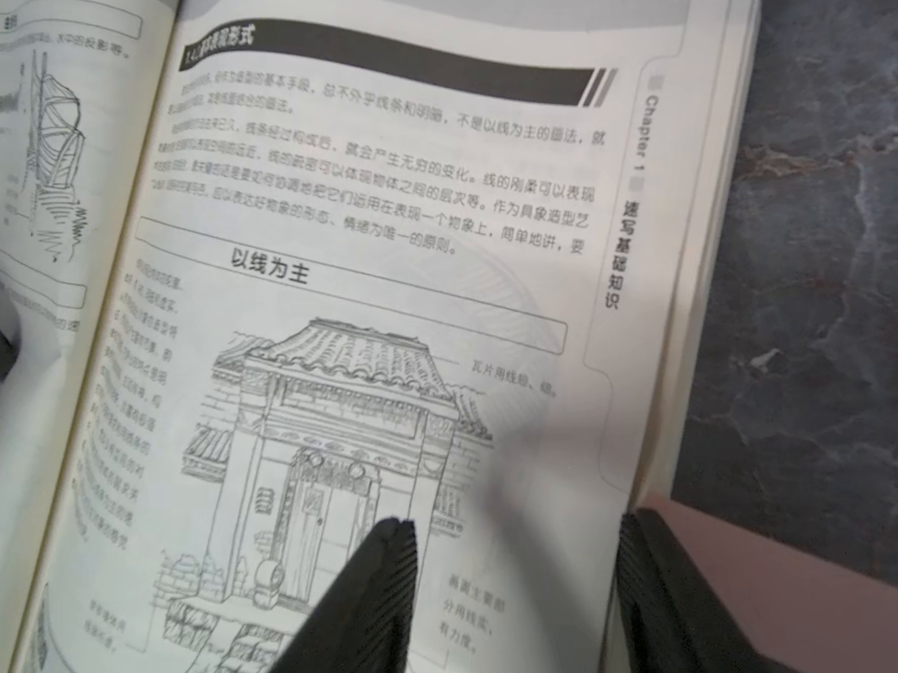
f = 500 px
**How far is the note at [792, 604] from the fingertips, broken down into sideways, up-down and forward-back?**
Right by 5.7 cm, down by 1.6 cm, forward by 0.2 cm

